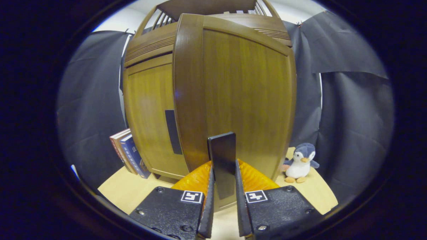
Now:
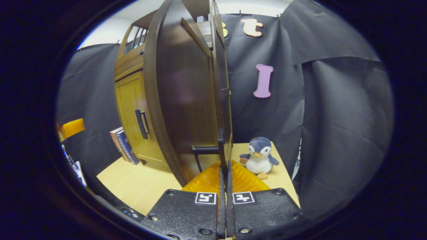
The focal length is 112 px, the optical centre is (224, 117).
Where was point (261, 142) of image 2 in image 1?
[309, 148]
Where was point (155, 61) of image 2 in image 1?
moved
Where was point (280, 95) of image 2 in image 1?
[299, 101]
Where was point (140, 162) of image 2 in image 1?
[151, 176]
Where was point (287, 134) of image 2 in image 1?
[304, 138]
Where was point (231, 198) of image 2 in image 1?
on the gripper
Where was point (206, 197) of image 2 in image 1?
on the gripper
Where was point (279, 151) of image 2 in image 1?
hidden
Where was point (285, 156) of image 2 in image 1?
hidden
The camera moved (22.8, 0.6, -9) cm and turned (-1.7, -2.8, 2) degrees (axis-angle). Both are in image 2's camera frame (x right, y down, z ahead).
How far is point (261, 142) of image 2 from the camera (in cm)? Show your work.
Match in image 1: (309, 148)
Lens distortion: too large to triangulate
Depth by eye ≈ 43.1 cm
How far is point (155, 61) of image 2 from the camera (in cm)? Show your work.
Match in image 1: it moved, so can't triangulate
Depth by eye ≈ 7.9 cm
